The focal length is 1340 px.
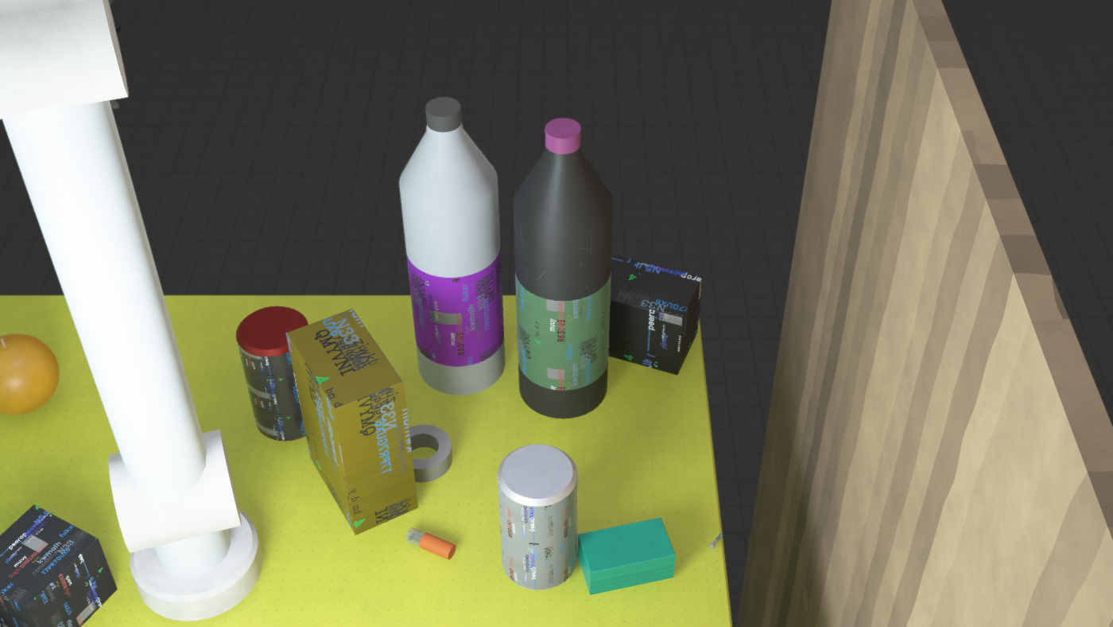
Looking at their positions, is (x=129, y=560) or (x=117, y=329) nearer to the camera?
(x=117, y=329)

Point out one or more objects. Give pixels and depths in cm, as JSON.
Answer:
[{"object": "plug", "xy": [431, 543], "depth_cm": 118.3}, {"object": "can", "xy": [538, 516], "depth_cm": 108.7}]

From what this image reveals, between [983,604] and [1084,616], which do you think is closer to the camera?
[1084,616]

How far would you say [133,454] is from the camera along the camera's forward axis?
1021mm

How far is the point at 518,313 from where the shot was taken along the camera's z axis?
49.30 inches

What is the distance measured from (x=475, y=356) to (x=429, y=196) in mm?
196

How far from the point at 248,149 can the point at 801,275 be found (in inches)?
71.88

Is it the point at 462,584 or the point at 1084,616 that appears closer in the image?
the point at 1084,616

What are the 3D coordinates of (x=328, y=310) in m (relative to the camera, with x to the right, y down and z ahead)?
(-0.241, -0.003, 1.422)

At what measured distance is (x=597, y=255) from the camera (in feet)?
3.88

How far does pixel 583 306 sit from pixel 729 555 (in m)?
1.01

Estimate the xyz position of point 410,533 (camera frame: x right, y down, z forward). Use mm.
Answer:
(-129, 195, 1191)

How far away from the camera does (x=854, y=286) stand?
3.665 feet

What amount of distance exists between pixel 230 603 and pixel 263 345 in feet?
0.75

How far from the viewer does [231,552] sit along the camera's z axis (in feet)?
3.77

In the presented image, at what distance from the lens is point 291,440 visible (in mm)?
1283

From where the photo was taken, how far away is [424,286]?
1.24m

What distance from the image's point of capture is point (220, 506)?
1.07 meters
